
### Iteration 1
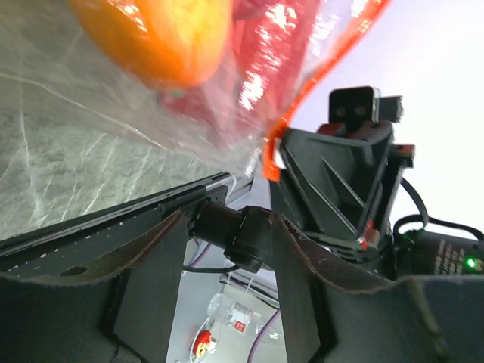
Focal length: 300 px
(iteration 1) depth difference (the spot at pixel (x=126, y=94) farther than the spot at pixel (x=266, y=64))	12.7cm

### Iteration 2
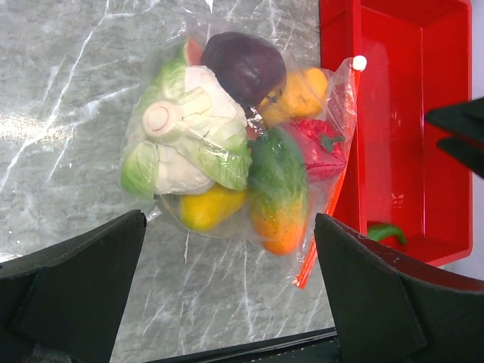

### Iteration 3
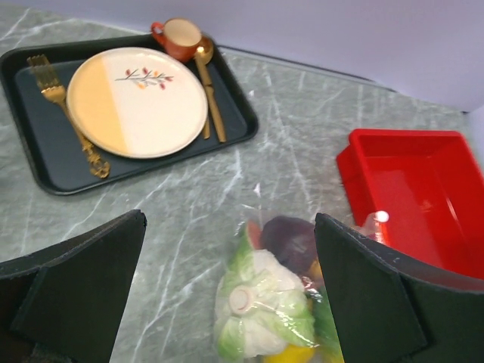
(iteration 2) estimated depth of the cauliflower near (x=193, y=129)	23.8cm
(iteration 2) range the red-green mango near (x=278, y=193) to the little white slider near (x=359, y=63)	18.4cm
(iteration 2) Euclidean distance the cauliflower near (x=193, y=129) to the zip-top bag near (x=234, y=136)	3.4cm
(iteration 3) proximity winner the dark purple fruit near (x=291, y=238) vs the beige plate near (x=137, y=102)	the dark purple fruit
